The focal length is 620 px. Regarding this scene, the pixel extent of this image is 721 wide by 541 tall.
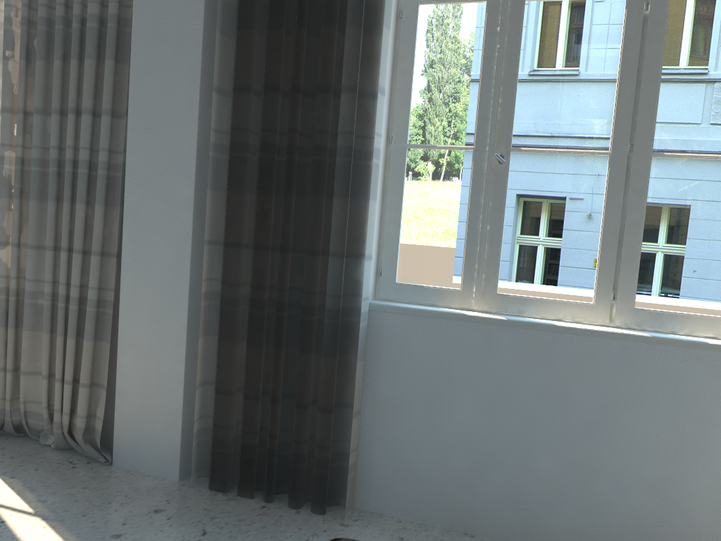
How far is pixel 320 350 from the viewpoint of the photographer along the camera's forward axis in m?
2.74

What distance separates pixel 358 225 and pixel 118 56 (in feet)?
4.72

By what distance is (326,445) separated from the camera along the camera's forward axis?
8.68 feet

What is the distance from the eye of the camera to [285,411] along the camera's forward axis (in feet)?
9.23

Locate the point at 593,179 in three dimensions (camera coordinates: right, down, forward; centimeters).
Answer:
(92, -39, 248)

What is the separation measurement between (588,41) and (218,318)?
197 cm

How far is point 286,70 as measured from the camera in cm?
270

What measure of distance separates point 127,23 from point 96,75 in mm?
286

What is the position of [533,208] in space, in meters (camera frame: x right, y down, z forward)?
(0.71, -0.28, 2.56)

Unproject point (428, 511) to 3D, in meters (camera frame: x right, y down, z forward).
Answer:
(0.29, 0.99, 2.66)

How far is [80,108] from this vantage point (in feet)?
9.94

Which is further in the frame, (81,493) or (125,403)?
(125,403)

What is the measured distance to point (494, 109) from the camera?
2.57 m

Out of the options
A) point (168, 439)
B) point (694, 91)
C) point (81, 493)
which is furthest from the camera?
point (168, 439)

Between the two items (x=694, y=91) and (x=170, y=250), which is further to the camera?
(x=170, y=250)

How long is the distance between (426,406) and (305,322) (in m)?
0.62

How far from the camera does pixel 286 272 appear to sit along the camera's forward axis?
8.74 ft

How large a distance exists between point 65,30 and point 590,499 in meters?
3.17

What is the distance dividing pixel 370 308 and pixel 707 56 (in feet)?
5.30

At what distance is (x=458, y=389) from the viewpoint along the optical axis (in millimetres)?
2590

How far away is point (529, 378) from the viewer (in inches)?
98.3

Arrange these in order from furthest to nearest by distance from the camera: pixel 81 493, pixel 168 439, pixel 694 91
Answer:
pixel 168 439, pixel 81 493, pixel 694 91
